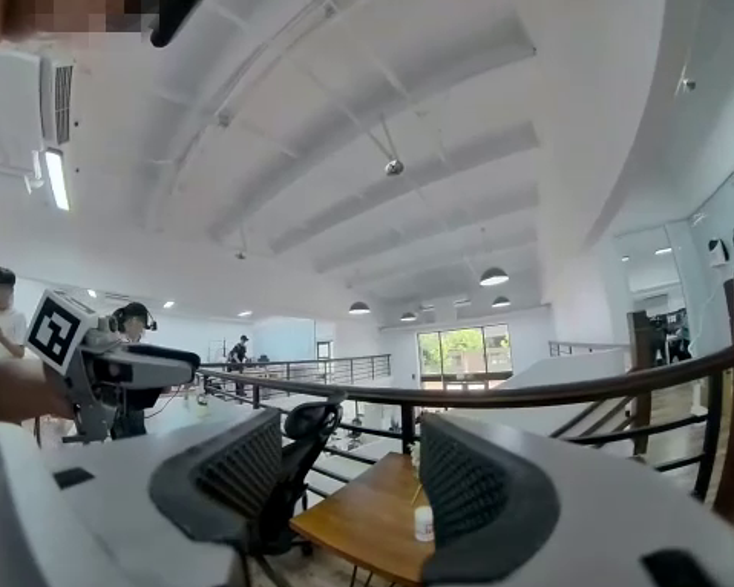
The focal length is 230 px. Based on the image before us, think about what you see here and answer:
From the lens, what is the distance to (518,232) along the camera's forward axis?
475.2 centimetres

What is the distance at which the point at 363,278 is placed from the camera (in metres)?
6.33

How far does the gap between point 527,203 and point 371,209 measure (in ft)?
9.52

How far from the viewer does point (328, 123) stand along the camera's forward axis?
227.7 centimetres

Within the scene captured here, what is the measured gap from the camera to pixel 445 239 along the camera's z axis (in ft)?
16.46

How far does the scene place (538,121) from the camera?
2162 millimetres

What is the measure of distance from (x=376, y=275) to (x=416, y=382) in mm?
3174

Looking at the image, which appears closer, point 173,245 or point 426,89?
point 426,89

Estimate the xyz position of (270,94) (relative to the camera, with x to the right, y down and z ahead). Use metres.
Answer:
(-0.924, -1.996, 1.768)

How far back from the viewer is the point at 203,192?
2909 millimetres

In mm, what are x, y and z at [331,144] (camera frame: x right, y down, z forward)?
(-400, -1785, 2474)

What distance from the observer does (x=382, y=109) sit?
2.10 metres

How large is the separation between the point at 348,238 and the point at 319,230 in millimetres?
807

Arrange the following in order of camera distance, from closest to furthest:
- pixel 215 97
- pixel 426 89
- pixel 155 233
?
pixel 215 97 → pixel 426 89 → pixel 155 233

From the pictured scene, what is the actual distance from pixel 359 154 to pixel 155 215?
3.33 metres

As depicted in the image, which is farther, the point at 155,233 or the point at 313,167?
the point at 155,233

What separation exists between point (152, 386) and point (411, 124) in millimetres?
3196

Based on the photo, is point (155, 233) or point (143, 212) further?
point (155, 233)

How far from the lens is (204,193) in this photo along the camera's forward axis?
295.0 cm

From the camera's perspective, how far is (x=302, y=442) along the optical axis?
2.401 ft

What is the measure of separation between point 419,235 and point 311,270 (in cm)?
284.7

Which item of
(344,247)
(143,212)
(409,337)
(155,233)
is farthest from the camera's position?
(409,337)

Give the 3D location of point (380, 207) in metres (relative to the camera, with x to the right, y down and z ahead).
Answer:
(0.258, -1.541, 4.023)
